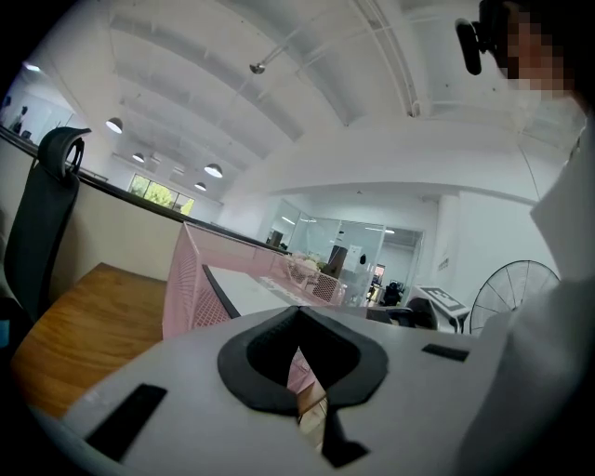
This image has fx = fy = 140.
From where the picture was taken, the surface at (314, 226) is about 4.39m away.
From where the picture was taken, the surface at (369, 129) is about 1.78m away.
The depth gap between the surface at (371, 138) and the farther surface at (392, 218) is 1.27m.
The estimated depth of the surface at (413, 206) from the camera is 2.73m.
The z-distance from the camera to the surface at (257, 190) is 3.46m.
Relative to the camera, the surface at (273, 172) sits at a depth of 3.18m.
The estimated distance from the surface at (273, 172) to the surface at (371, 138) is 2.23m.
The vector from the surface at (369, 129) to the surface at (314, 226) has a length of 3.02m.
